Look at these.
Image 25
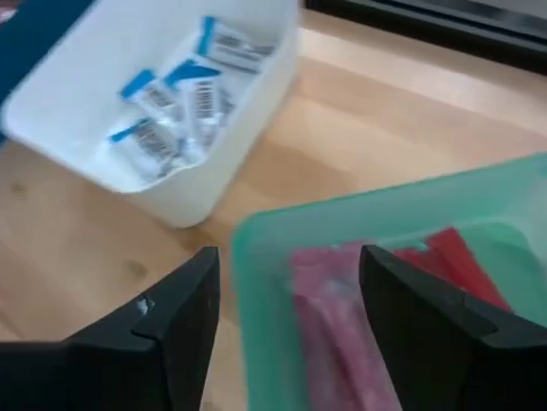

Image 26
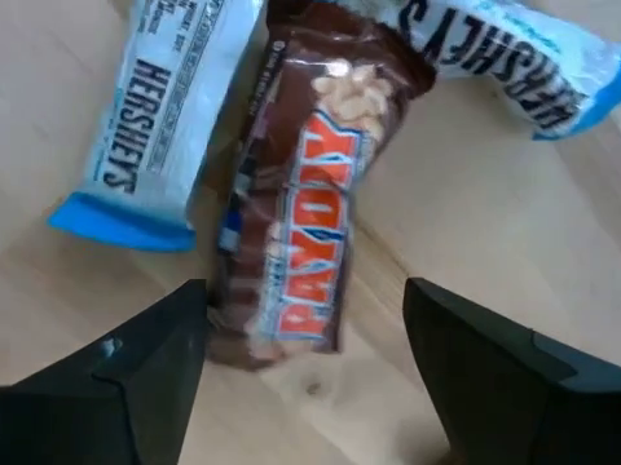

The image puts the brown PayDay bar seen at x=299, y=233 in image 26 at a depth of 9 cm.
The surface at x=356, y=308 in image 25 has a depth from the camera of 21 cm.
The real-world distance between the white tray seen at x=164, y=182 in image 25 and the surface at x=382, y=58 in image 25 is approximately 21 cm.
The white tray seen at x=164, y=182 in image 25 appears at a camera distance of 21 cm.
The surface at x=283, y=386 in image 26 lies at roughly 13 cm from the camera.
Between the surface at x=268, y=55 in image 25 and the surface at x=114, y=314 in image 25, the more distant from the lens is the surface at x=268, y=55 in image 25.
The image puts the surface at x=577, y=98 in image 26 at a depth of 10 cm.
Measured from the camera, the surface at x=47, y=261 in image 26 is 11 cm away.
